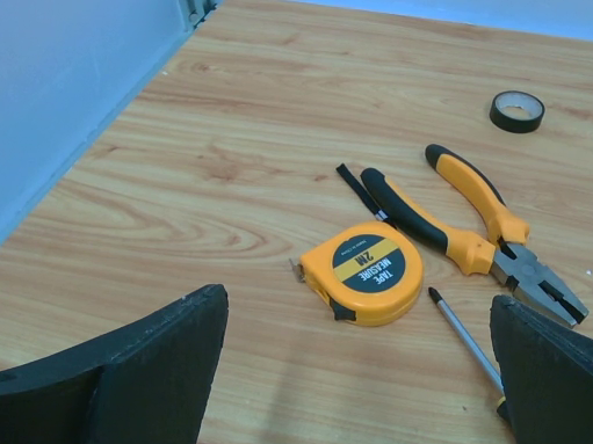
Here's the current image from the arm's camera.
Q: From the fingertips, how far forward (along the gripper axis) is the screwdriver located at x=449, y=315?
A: 5.1 cm
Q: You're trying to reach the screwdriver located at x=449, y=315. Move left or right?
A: right
